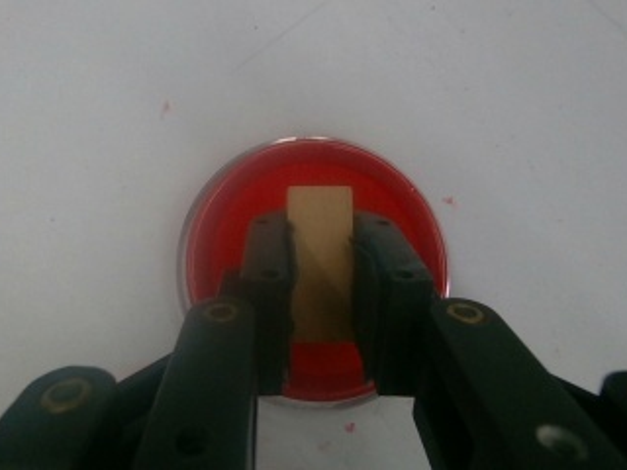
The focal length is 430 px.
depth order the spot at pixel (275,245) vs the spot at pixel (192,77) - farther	spot at pixel (192,77)
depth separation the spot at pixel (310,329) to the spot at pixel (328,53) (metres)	0.06
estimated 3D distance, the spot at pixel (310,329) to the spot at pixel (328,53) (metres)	0.10
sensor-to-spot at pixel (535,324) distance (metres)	0.15
